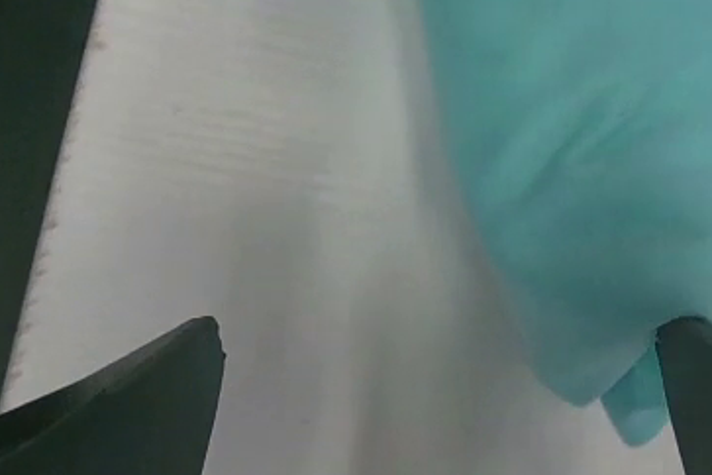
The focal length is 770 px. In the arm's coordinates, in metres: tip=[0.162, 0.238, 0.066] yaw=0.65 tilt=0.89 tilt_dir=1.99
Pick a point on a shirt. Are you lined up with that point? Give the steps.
Shirt: pixel (601, 140)
Going straight down, the gripper lands at: (380, 309)
Gap right in the image: about 0.037 m
Gap up in the image: about 0.040 m
Image right, in the arm's axes = (cos(yaw), sin(yaw)) = (cos(0.65), sin(0.65)) = (0.796, 0.605)
Image up, in the arm's axes = (-sin(yaw), cos(yaw)) = (-0.605, 0.796)
Move = gap right * image right + gap up * image up = 0.037 * (0.796, 0.605) + 0.040 * (-0.605, 0.796) = (0.005, 0.054) m
Goal = tip + move = (0.162, 0.238) + (0.005, 0.054) = (0.167, 0.292) m
Distance to move = sqrt(0.005^2 + 0.054^2) = 0.054 m
Lined up (within 0.02 m)? 0.054 >= 0.02, so no
